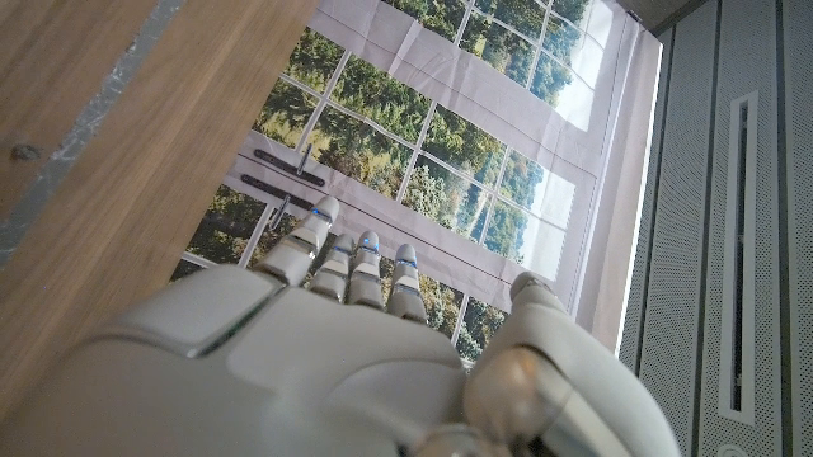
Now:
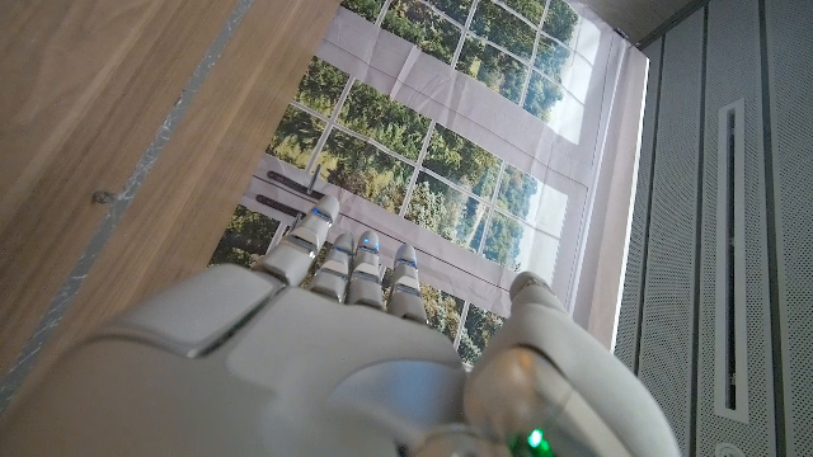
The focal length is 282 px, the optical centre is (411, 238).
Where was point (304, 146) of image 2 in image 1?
[294, 124]
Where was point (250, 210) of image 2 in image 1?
[235, 190]
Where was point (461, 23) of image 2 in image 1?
[466, 0]
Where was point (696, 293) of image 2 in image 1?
[702, 291]
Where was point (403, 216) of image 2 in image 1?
[400, 202]
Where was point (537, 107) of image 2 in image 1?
[545, 90]
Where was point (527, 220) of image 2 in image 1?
[532, 209]
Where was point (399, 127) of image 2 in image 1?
[398, 107]
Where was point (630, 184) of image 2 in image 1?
[640, 175]
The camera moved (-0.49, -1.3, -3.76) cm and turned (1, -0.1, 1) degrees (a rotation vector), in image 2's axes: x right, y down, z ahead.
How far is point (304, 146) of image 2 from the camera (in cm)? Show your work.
Match in image 1: (294, 124)
Lens distortion: small, but non-square pixels can throw off triangulation
Depth by eye: about 55.7 cm
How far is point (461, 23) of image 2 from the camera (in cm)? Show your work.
Match in image 1: (466, 0)
Lens distortion: small, but non-square pixels can throw off triangulation
Depth by eye: about 73.5 cm
